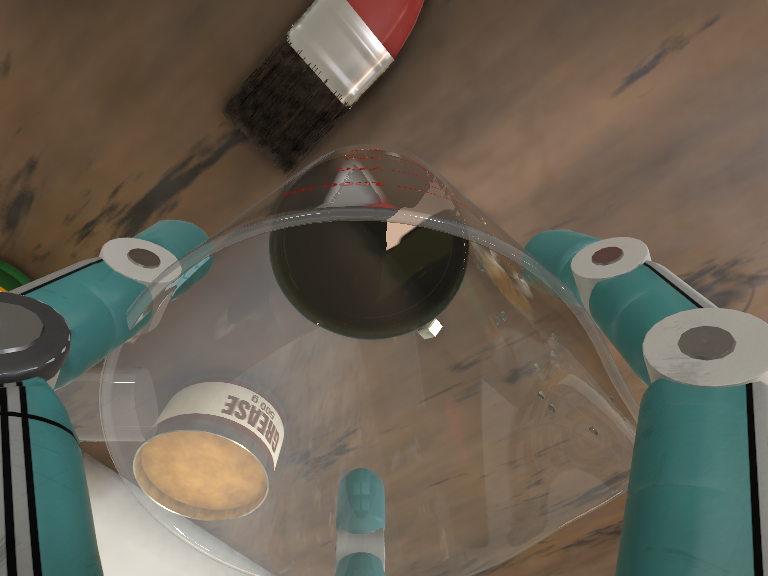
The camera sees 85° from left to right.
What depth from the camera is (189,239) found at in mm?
108

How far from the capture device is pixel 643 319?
77 mm

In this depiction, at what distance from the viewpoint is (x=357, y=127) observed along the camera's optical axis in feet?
0.872

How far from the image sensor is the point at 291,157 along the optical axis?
26.1 centimetres

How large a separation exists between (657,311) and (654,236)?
0.266m

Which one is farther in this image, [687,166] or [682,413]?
[687,166]

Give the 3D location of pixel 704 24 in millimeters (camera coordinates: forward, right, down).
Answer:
(239, 182, -150)

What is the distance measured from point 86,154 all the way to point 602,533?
58.2 centimetres

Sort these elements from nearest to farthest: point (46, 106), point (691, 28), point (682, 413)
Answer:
point (682, 413) → point (691, 28) → point (46, 106)

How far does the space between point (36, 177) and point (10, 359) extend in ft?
0.979

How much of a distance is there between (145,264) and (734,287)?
0.386 metres

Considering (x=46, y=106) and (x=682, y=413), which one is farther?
(x=46, y=106)

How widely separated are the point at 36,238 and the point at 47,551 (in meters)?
0.339

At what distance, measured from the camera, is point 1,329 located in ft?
0.203

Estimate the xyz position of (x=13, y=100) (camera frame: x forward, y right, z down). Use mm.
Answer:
(260, -229, -116)

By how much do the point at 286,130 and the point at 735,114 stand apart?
0.276 metres

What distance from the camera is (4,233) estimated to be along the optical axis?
0.986 ft

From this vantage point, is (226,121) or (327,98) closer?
(327,98)

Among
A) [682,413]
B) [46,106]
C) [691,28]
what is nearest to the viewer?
[682,413]

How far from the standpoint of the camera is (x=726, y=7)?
235 millimetres

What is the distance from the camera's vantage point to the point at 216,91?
25.7 cm

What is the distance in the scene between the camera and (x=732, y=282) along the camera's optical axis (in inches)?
12.34

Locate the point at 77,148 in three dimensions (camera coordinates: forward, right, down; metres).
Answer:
(0.273, -0.199, -0.090)
